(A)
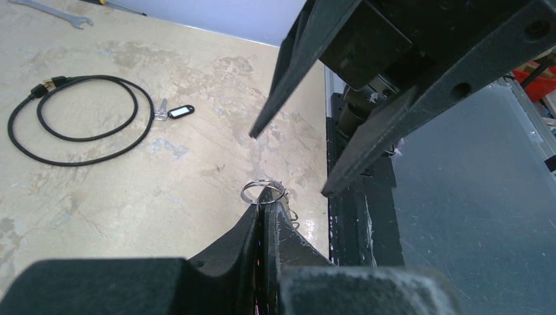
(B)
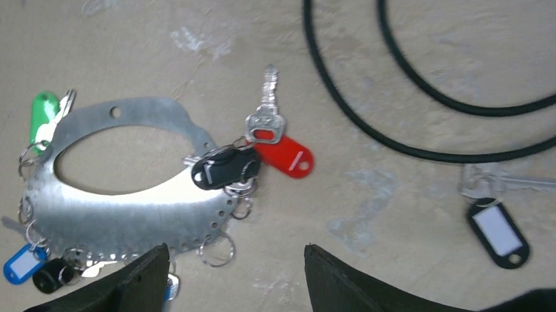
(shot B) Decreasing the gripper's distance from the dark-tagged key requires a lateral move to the right.
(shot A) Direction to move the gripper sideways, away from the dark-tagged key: right.
